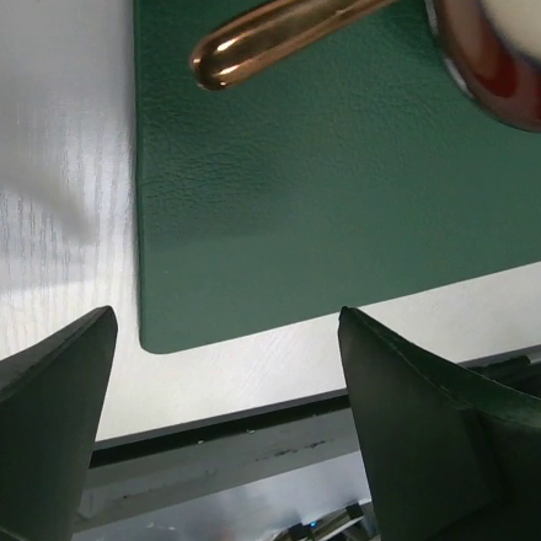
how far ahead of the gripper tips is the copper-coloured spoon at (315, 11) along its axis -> about 0.4 in
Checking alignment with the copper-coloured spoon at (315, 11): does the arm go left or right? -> right
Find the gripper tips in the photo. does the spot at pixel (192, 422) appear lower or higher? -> lower
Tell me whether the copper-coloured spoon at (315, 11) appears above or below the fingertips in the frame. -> above
